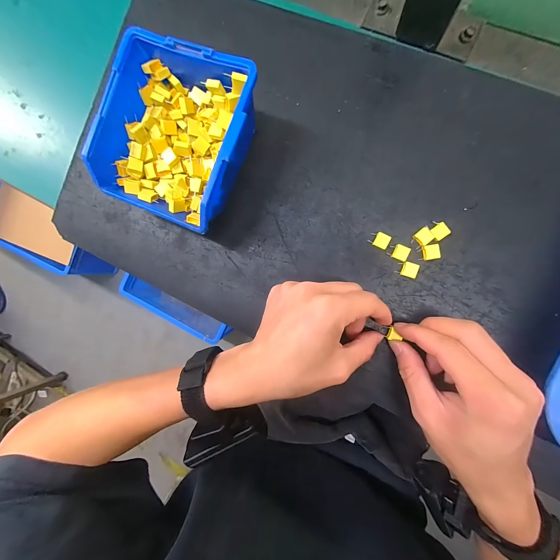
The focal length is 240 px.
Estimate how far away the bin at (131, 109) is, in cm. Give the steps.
Opposite edges: (204, 46), (146, 211)
Actual size ≈ 16.2 cm
Size in pixels = √((204 − 146)² + (211 − 46)²) = 175 px
Distance = focal length × actual size ÷ size in pixels = 240 × 16.2 ÷ 175 = 22.2 cm
